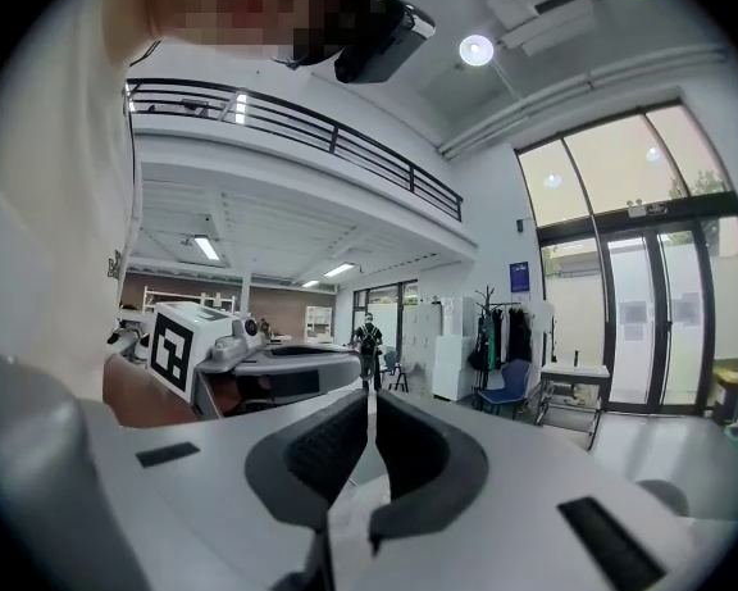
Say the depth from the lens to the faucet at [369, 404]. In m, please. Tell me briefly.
No faucet in view, so I can't say.
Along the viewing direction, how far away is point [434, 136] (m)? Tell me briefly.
It's 3.09 metres away.
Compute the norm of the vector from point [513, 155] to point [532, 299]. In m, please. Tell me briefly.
~2.58 metres
